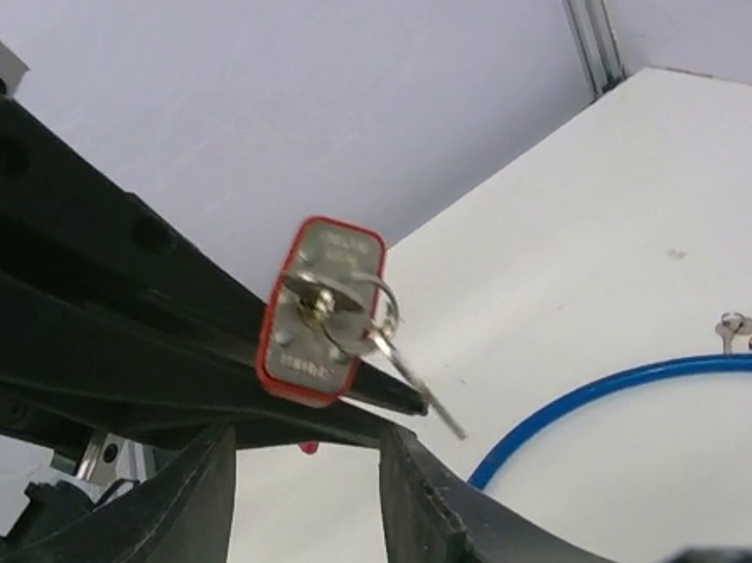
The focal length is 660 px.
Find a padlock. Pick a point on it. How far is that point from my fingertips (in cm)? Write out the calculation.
Where the fingertips would meet: at (306, 441), depth ≈ 14.9 cm
Padlock: at (327, 267), depth ≈ 12.3 cm
Ahead = object depth − fingertip depth = 12.3 − 14.9 = -2.6 cm
Right of the fingertips ≈ 0.4 cm
Down from the fingertips ≈ -3.5 cm
Straight-line distance = √(ahead² + right² + down²) = √((-2.6)² + 0.4² + (-3.5)²) = 4.4 cm
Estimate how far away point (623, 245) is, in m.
0.591
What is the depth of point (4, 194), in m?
0.125
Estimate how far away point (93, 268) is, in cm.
14.0
